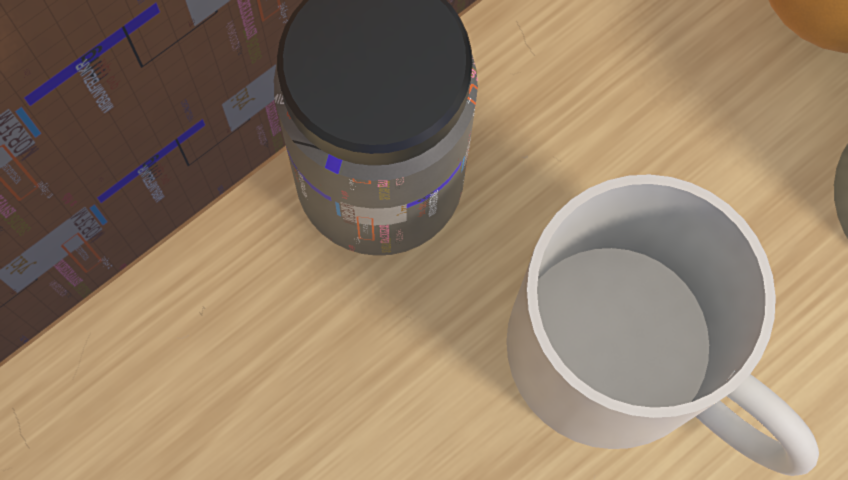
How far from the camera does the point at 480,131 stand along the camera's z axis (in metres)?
0.523

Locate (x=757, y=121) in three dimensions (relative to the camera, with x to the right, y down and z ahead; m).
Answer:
(0.126, -0.045, 0.526)

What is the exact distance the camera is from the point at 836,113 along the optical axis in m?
0.527

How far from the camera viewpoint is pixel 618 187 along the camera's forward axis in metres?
0.431

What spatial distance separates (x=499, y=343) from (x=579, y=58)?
115 millimetres

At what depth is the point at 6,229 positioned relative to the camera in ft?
2.679

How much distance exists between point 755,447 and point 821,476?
0.141ft

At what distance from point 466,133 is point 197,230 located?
0.430 ft

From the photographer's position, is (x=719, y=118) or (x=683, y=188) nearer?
(x=683, y=188)

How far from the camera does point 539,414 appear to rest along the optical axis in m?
0.490

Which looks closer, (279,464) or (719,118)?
(279,464)

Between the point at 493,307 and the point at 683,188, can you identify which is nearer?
the point at 683,188

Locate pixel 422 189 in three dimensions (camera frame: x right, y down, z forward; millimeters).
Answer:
(0, -16, 437)

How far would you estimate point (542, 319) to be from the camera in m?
0.501

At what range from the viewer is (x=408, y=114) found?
0.400 m

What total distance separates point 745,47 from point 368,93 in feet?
0.638

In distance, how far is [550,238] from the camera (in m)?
0.426
